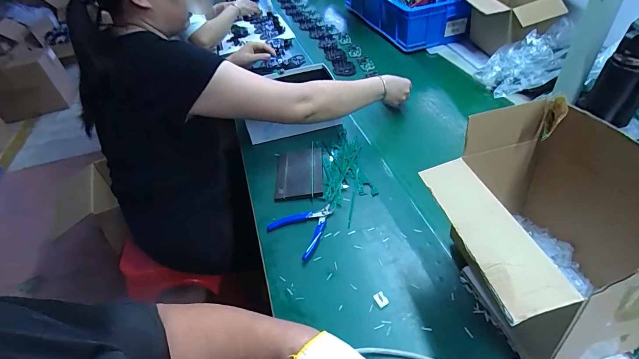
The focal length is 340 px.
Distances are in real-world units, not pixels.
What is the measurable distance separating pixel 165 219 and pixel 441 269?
2.168ft

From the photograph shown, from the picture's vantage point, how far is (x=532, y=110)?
1.467 ft

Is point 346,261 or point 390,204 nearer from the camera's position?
point 346,261

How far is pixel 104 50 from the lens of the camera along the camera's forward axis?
0.656m

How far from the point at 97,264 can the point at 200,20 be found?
905 mm

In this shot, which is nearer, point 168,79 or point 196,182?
point 168,79

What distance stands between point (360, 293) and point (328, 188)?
0.755 feet

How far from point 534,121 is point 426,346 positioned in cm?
33.7

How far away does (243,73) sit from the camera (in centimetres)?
65.3

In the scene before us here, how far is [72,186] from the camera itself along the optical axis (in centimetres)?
126.4

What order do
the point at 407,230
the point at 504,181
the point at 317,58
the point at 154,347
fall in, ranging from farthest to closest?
1. the point at 317,58
2. the point at 407,230
3. the point at 504,181
4. the point at 154,347

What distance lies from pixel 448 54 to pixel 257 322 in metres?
1.131

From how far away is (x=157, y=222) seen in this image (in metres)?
0.847

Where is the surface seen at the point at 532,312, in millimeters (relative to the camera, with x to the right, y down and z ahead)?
(189, 118, 301)

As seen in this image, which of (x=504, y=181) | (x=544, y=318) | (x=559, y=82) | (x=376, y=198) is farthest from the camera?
(x=559, y=82)

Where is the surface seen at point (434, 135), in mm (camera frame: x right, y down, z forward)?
(282, -108, 828)

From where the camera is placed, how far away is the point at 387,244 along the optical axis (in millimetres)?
580

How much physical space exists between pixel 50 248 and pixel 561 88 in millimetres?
1549

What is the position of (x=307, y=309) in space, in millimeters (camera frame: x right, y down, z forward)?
(-18, 198, 515)

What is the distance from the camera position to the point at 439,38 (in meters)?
1.158

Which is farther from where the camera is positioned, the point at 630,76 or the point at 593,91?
the point at 593,91

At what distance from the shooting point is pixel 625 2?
61.1cm

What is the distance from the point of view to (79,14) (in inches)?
23.71
